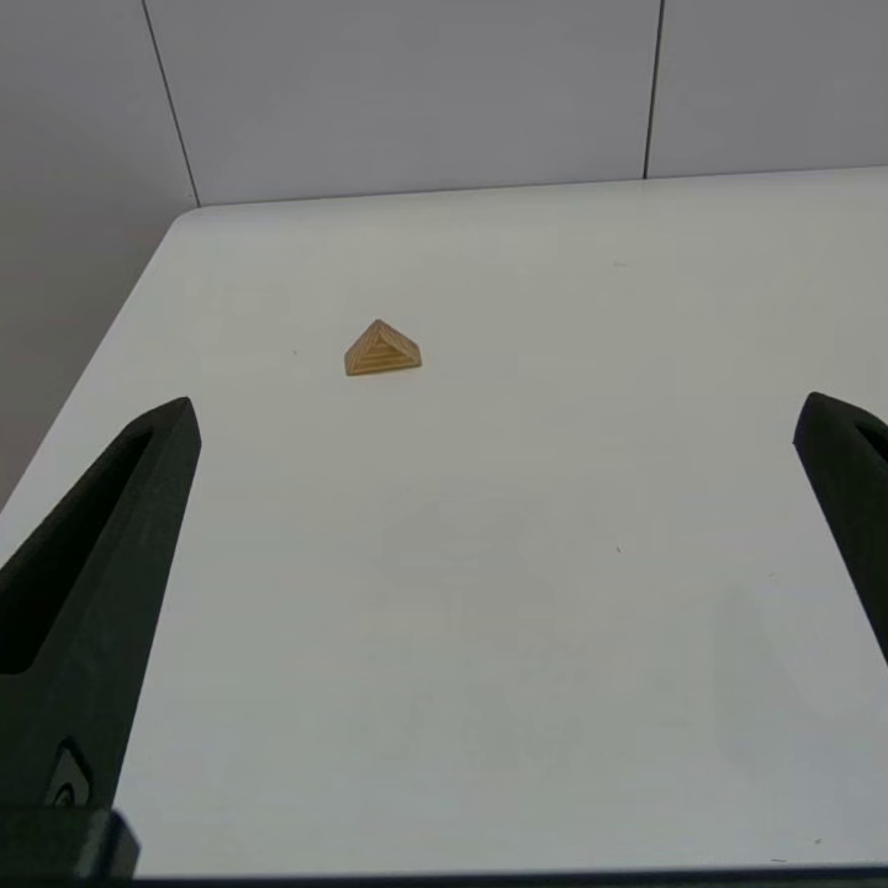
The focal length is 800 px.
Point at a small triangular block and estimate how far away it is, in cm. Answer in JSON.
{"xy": [381, 353], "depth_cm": 50.1}
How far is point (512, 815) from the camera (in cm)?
28.7
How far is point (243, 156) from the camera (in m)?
0.69
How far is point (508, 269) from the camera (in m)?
0.59
